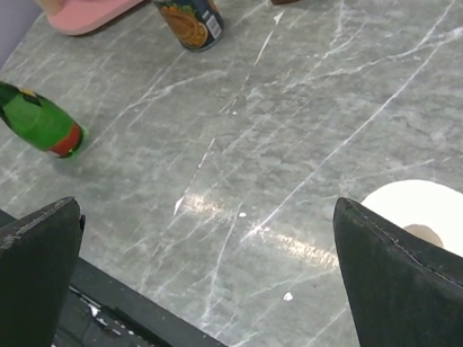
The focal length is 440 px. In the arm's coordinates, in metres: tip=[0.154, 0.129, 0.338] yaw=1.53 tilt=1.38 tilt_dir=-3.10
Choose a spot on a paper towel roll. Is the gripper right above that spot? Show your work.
Paper towel roll: at (434, 212)
Where the gripper would land: (349, 325)
Offset right in the picture ≈ 0.087 m
Offset up in the picture ≈ 0.069 m
Picture right, in the arm's axes = (cos(yaw), sin(yaw)) = (cos(1.53), sin(1.53)) = (0.041, 0.999)
Picture up, in the arm's axes = (-sin(yaw), cos(yaw)) = (-0.999, 0.041)
Move = offset right * picture right + offset up * picture up = 0.087 * (0.041, 0.999) + 0.069 * (-0.999, 0.041) = (-0.065, 0.090) m
Target = tip + move = (0.154, 0.129) + (-0.065, 0.090) = (0.089, 0.219) m
Length of the move = sqrt((-0.065)^2 + 0.090^2) = 0.111 m
Lined up (within 0.02 m)? 0.111 >= 0.02, so no
